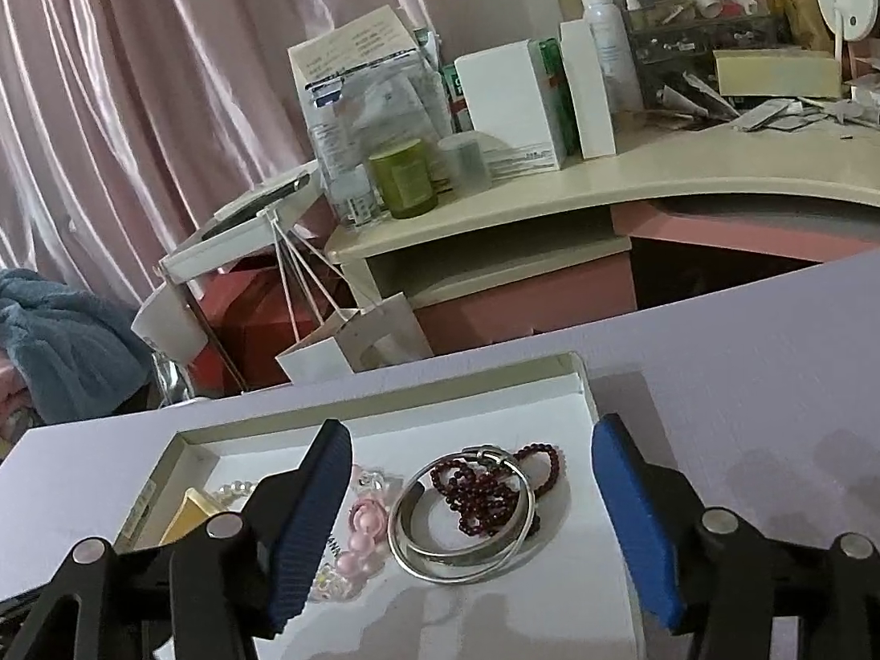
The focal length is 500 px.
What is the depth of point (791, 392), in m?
0.223
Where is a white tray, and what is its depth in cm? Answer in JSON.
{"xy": [413, 650], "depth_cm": 17.2}
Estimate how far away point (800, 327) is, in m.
0.258
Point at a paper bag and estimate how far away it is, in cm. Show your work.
Location: (382, 335)
Endpoints: (278, 355), (419, 324)
Size in pixels = sqrt((419 - 278)**2 + (355 - 324)**2) = 144 px
True size ~ 19.9 cm
Depth = focal length * true size / size in pixels = 500 * 19.9 / 144 = 69.1 cm
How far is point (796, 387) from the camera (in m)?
0.224
